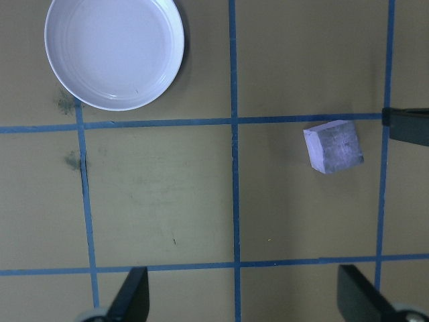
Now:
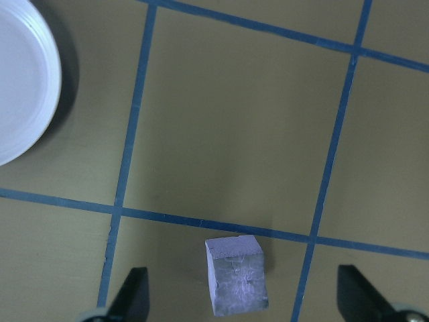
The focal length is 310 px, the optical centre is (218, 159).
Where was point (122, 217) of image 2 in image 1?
[239, 125]
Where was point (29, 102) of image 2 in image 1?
[161, 53]
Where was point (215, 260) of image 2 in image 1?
[319, 132]
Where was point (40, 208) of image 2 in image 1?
[181, 130]
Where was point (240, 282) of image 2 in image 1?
[339, 146]
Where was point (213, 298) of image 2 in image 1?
[321, 163]
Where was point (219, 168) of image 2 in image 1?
[303, 73]
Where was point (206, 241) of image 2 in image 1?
[304, 129]
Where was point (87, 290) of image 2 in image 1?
[224, 183]
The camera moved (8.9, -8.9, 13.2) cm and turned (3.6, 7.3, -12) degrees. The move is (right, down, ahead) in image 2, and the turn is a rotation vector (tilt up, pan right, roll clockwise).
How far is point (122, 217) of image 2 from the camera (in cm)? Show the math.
Same point in image 1: (239, 125)
Lens distortion: small
Corrected for the turn = (239, 125) rotated by (-3.6, -7.3, 12) degrees = (204, 145)
Shift in x = 204 - 122 = 82 px
Pixels from centre = 204 - 218 = -14 px
Depth = (focal length * move right - pixels from centre * move ahead) / shift = (310 * 8.9 - (-14) * 13.2) / 82 = (2759 - (-184.8)) / 82 = 2943.8 / 82 = 35.9 cm
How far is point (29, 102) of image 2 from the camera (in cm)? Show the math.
Same point in image 1: (161, 53)
Lens distortion: small
Corrected for the turn = (161, 53) rotated by (-3.6, -7.3, 12) degrees = (143, 58)
Shift in x = 143 - 29 = 114 px
Pixels from centre = 143 - 218 = -75 px
Depth = (focal length * move right - pixels from centre * move ahead) / shift = (310 * 8.9 - (-75) * 13.2) / 114 = (2759 - (-990)) / 114 = 3749 / 114 = 32.9 cm
